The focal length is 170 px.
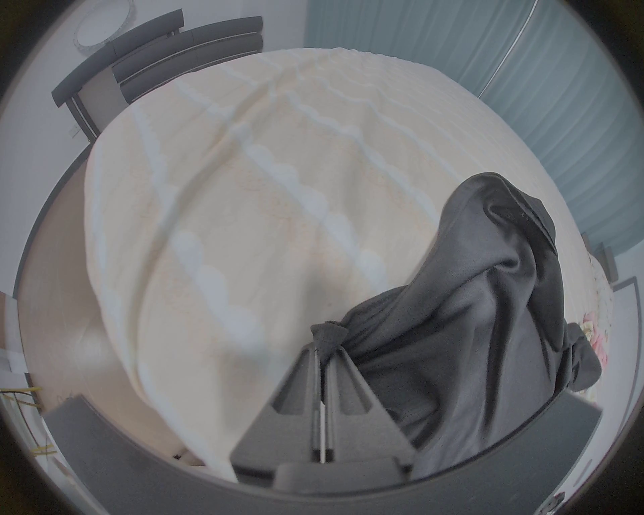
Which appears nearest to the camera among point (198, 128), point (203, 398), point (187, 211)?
point (203, 398)

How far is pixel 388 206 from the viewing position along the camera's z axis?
0.111m

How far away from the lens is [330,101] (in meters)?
0.154

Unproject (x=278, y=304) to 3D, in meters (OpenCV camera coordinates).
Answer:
(-0.021, 0.024, 0.083)

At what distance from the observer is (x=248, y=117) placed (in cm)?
12.4

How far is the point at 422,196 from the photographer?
0.389ft

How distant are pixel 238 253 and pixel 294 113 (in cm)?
14.3

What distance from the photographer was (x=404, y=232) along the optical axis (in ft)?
0.345

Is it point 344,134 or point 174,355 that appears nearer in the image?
point 174,355

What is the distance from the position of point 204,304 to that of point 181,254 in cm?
3.3

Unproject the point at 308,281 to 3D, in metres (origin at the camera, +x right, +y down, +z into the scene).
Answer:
(-0.006, 0.012, 0.088)

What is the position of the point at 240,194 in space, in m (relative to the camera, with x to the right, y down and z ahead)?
(-0.051, -0.040, 0.100)

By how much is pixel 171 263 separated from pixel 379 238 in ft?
0.406

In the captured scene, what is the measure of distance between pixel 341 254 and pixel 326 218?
0.024 m

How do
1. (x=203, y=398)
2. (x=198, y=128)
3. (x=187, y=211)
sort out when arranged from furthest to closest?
(x=198, y=128) > (x=187, y=211) > (x=203, y=398)

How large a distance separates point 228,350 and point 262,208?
80 millimetres

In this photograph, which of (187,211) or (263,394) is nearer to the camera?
(263,394)

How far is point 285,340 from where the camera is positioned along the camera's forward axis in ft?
0.253

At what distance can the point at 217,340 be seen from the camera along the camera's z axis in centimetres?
7.3

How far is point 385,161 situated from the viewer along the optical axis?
0.127m

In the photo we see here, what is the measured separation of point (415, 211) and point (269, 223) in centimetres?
9.9

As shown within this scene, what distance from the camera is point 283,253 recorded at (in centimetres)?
9.2
